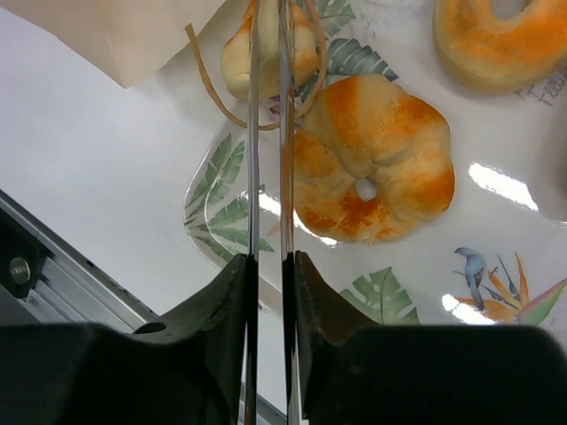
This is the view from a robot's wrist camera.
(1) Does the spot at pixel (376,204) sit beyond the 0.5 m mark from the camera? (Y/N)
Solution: N
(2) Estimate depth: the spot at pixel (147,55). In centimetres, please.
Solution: 25.5 cm.
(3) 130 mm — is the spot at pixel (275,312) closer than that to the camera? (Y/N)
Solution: N
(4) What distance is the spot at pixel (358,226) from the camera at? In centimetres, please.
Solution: Around 23.7 cm.
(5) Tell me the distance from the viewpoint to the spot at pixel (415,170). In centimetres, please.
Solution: Roughly 20.8 cm.
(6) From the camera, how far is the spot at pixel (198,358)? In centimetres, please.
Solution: Roughly 6.7 cm from the viewpoint.
